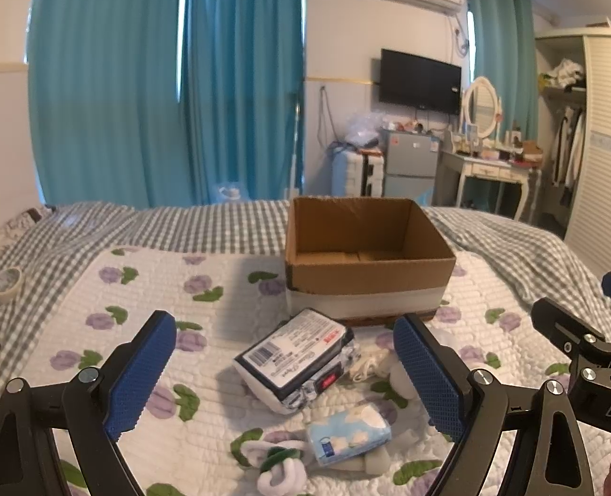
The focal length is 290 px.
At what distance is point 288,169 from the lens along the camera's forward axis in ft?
7.256

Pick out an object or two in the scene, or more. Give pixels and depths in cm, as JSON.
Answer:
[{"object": "wipes pack", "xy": [296, 354], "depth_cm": 28.0}]

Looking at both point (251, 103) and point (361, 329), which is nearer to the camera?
point (361, 329)

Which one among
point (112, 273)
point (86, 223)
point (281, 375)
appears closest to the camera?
point (281, 375)

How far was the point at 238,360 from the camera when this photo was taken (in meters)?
0.288

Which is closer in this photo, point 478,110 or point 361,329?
point 361,329

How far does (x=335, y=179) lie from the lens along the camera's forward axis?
6.756 feet

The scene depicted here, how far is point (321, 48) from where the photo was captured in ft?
5.863

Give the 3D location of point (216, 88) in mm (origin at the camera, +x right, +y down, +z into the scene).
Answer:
(-656, -1203, 1894)

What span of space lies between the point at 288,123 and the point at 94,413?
2263mm

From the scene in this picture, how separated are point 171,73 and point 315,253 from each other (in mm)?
1829

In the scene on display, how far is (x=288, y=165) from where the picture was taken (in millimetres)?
2203

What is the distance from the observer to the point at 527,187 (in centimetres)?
182.3

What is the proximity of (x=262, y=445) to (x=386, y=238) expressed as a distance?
39.8 centimetres

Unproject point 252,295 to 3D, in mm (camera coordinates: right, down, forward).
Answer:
(-80, 73, 435)

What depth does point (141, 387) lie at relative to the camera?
2.92 inches

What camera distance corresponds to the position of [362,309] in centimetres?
36.4

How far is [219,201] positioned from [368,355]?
4.964 ft
